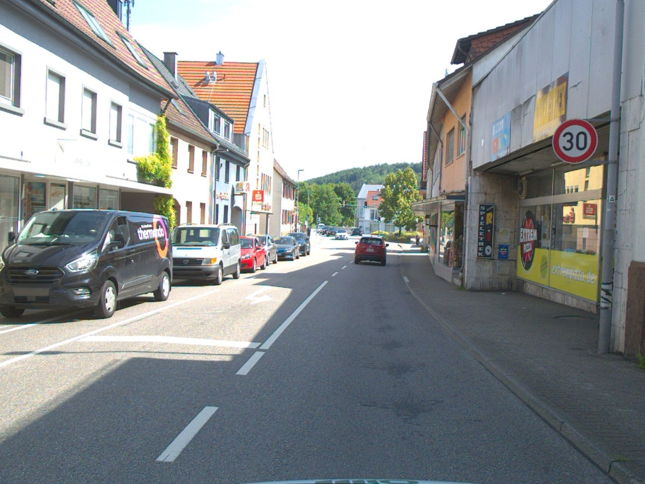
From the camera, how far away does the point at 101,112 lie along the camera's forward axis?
21.5 metres

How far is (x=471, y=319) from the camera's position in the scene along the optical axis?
12.9 meters

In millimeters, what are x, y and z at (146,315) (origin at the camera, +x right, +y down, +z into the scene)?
(-3379, 1343, 12590)

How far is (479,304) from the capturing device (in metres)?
15.9

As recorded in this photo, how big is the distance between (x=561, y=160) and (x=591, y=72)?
7.40ft

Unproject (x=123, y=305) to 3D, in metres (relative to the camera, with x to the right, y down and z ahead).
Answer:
(-3.84, 1.17, 12.62)

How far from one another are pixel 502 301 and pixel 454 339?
5.94m

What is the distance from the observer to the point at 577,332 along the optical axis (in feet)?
35.6

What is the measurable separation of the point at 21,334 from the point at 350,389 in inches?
226

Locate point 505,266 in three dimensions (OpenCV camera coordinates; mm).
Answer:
(5717, 739, 20253)

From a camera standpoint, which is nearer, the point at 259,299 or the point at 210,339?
the point at 210,339

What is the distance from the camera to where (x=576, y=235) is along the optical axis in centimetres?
1592

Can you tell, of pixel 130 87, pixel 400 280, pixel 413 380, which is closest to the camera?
pixel 413 380

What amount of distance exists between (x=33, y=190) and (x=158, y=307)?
27.6 ft

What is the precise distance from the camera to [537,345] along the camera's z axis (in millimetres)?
9516

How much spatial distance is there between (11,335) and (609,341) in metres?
9.01

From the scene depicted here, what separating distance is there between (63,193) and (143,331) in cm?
1170

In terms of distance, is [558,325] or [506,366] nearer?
[506,366]

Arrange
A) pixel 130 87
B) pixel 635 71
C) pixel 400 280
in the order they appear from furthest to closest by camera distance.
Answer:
pixel 400 280 → pixel 130 87 → pixel 635 71

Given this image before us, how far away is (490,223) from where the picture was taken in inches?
809

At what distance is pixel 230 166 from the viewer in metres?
40.8

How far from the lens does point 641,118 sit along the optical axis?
8.80 m
